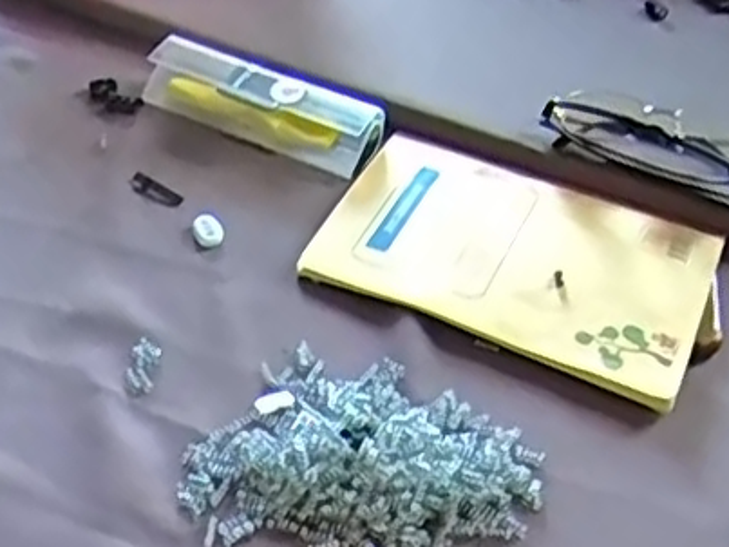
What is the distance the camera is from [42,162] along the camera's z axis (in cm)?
61.6

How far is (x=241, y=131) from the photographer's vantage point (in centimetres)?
64.8

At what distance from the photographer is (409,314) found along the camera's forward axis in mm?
533

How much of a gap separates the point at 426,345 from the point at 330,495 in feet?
0.36

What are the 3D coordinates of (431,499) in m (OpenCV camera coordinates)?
(0.030, 0.100, 0.447)

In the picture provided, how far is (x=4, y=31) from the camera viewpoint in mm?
716

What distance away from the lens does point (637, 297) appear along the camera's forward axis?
21.41 inches

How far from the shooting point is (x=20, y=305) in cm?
53.2

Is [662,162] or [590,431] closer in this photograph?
[590,431]

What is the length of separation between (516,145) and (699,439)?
223 millimetres

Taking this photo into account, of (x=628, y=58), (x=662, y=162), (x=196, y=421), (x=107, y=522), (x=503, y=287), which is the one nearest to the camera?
(x=107, y=522)

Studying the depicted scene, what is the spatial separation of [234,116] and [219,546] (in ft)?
1.00

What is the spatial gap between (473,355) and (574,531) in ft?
0.35

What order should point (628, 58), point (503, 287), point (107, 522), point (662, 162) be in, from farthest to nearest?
point (628, 58) > point (662, 162) > point (503, 287) > point (107, 522)

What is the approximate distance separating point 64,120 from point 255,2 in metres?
0.19

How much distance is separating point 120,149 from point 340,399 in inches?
9.50

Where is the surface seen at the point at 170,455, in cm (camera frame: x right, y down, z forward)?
(-8.9, 8.4, 46.4)

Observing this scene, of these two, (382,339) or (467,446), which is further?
(382,339)

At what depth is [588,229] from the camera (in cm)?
57.6

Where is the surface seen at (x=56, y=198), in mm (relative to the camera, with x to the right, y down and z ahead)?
(-181, -44, 593)

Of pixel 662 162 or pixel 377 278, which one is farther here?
pixel 662 162

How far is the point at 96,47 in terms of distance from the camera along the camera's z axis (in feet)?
2.29

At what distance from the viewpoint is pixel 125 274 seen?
0.55 meters
